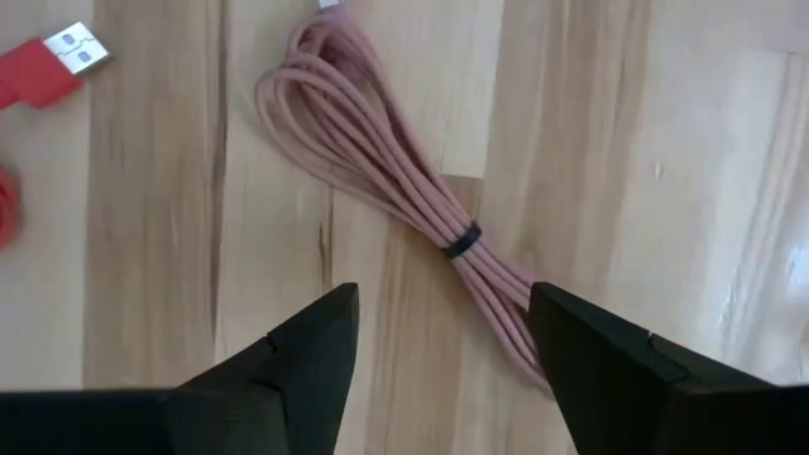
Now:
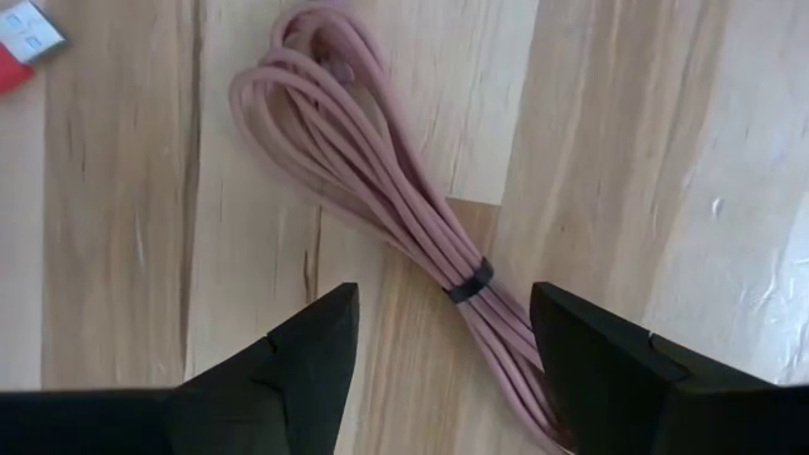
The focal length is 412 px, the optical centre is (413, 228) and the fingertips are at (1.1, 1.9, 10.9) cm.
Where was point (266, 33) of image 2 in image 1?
[283, 40]
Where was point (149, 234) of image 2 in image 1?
[183, 216]
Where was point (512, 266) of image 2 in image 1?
[497, 225]
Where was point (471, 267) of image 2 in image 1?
[464, 228]
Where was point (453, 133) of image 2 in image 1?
[441, 119]
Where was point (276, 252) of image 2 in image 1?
[294, 227]
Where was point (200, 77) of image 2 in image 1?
[227, 80]
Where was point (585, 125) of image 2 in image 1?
[548, 109]
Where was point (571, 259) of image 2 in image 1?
[547, 220]
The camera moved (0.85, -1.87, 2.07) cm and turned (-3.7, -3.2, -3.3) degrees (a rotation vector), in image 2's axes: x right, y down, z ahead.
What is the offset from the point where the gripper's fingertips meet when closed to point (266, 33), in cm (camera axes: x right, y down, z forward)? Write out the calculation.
Match in image 1: (283, 40)
Lens distortion: small
With the camera's turn undone = (283, 40) rotated by (3.7, 3.2, 3.3) degrees = (316, 3)
Parallax in x = 316 - 266 = 50 px
Pixels from centre = 316 - 413 = -97 px
Depth = (focal length × move right - pixels from centre × move ahead) / parallax = (412 × 0.85 - (-97) × 2.07) / 50 = (350.2 - (-200.79)) / 50 = 550.99 / 50 = 11.0 cm
Right of the camera = (x - centre x) × depth / focal length = (266 - 413) × 11.0 / 412 = -3.9 cm
Down from the camera = (y - centre y) × depth / focal length = (33 - 228) × 11.0 / 412 = -5.2 cm
From the fingertips = (right, down, depth) - fingertips = (-3.9, -5.2, 11.0) - (1.1, 1.9, 10.9) = (-5.0, -7.1, 0.1) cm
Is that point where the fingertips would close? no
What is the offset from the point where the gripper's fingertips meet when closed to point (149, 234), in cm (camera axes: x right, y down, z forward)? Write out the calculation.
Match in image 1: (183, 216)
Lens distortion: small
With the camera's turn undone = (183, 216) rotated by (3.7, 3.2, 3.3) degrees = (213, 178)
Parallax in x = 213 - 149 = 64 px
Pixels from centre = 213 - 413 = -200 px
Depth = (focal length × move right - pixels from centre × move ahead) / parallax = (412 × 0.85 - (-200) × 2.07) / 64 = (350.2 - (-414)) / 64 = 764.2 / 64 = 11.9 cm
Right of the camera = (x - centre x) × depth / focal length = (149 - 413) × 11.9 / 412 = -7.6 cm
Down from the camera = (y - centre y) × depth / focal length = (234 - 228) × 11.9 / 412 = 0.2 cm
From the fingertips = (right, down, depth) - fingertips = (-7.6, 0.2, 11.9) - (1.1, 1.9, 10.9) = (-8.7, -1.7, 1.0) cm
Is that point where the fingertips would close? no
